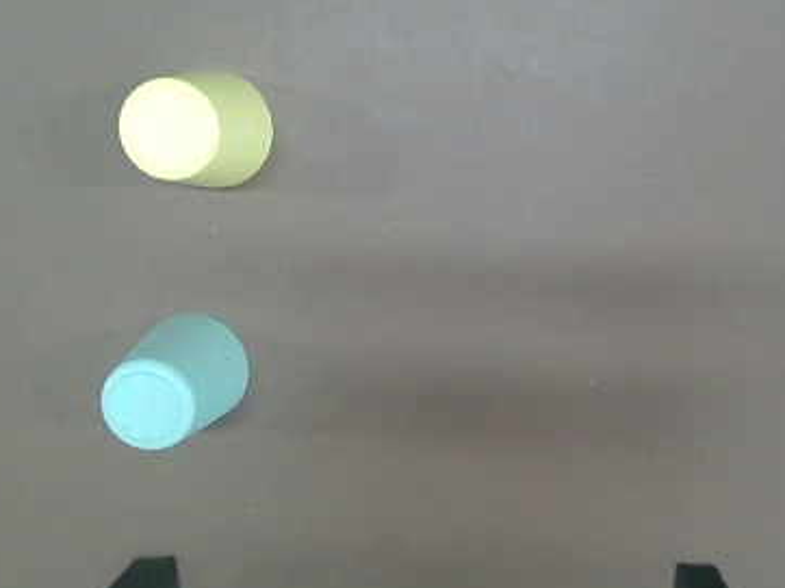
Suppose you trimmed away the left half of the picture. Would most of the yellow cup at column 198, row 131 remain? Answer in JSON. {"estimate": "no"}
If someone viewed this photo upside down, would the mint cup at column 185, row 376 look higher than the yellow cup at column 198, row 131 to them? Answer in JSON. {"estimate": "yes"}
Which side edge of the image is the yellow cup at column 198, row 131 close to, right or left? Answer in JSON. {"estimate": "left"}
